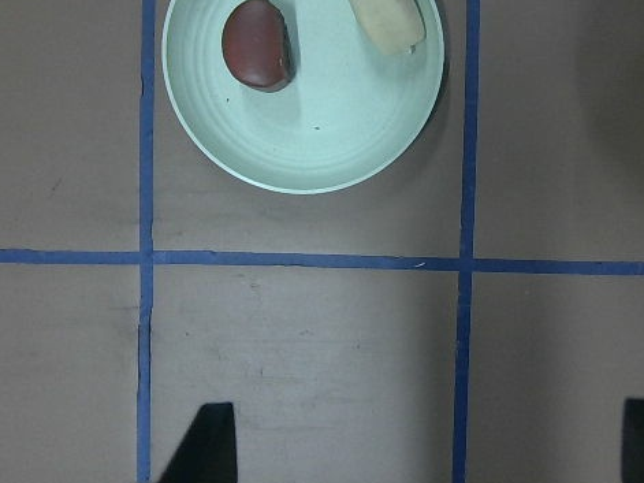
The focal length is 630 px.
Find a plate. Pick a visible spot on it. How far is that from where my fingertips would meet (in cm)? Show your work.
Where the fingertips would meet: at (424, 415), depth ≈ 16.0 cm
Plate: at (354, 104), depth ≈ 47.1 cm
Ahead = object depth - fingertip depth = 47.1 - 16.0 = 31.1 cm
Right of the fingertips ≈ -2.9 cm
Down from the fingertips ≈ -11.8 cm
Distance = sqrt(ahead^2 + right^2 + down^2) = sqrt(31.1^2 + (-2.9)^2 + (-11.8)^2) = 33.4 cm
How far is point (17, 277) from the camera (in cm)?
48.2
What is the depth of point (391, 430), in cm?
48.3
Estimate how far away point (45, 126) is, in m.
0.478
